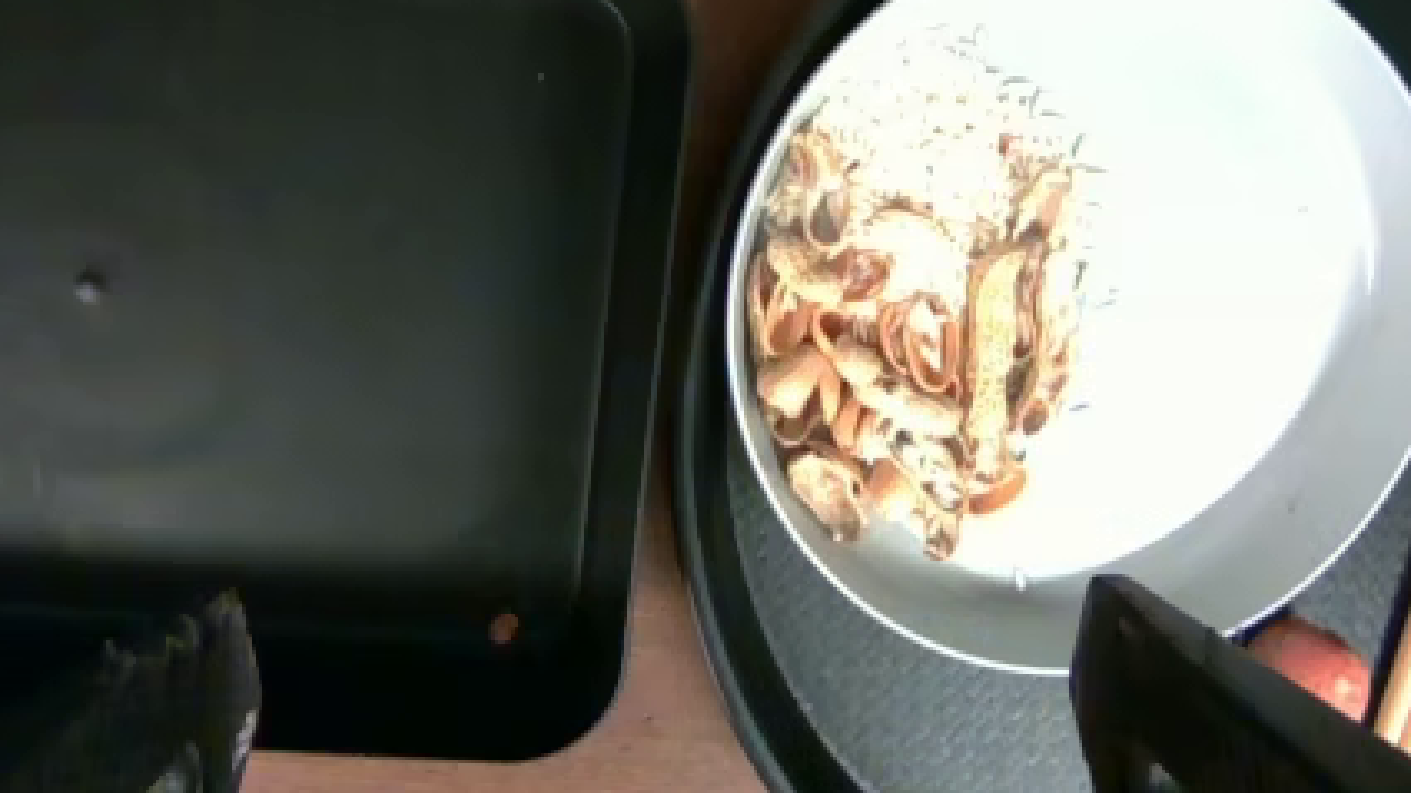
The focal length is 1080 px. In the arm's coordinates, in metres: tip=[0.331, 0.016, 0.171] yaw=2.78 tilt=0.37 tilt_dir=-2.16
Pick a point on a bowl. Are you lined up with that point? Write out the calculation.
Bowl: pixel (1226, 442)
Spot straight below the gripper: (608, 325)
Gap right in the image ≈ 0.167 m
Gap up in the image ≈ -0.033 m
Image right, in the arm's axes = (cos(yaw), sin(yaw)) = (cos(2.78), sin(2.78)) = (-0.935, 0.354)
Image up, in the arm's axes = (-sin(yaw), cos(yaw)) = (-0.354, -0.935)
Move = gap right * image right + gap up * image up = 0.167 * (-0.935, 0.354) + (-0.033) * (-0.354, -0.935) = (-0.144, 0.090) m
Target = tip + move = (0.331, 0.016) + (-0.144, 0.090) = (0.187, 0.106) m
Distance to move = sqrt((-0.144)^2 + 0.090^2) = 0.170 m
Lined up (within 0.02 m)? 0.170 >= 0.02, so no
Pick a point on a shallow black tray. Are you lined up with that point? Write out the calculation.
Shallow black tray: pixel (151, 174)
Spot straight below the gripper: (608, 325)
Gap right in the image ≈ -0.109 m
Gap up in the image ≈ 0.037 m
Image right, in the arm's axes = (cos(yaw), sin(yaw)) = (cos(2.78), sin(2.78)) = (-0.935, 0.354)
Image up, in the arm's axes = (-sin(yaw), cos(yaw)) = (-0.354, -0.935)
Move = gap right * image right + gap up * image up = -0.109 * (-0.935, 0.354) + 0.037 * (-0.354, -0.935) = (0.089, -0.073) m
Target = tip + move = (0.331, 0.016) + (0.089, -0.073) = (0.420, -0.057) m
Distance to move = sqrt(0.089^2 + (-0.073)^2) = 0.115 m
Lined up (within 0.02 m)? 0.115 >= 0.02, so no
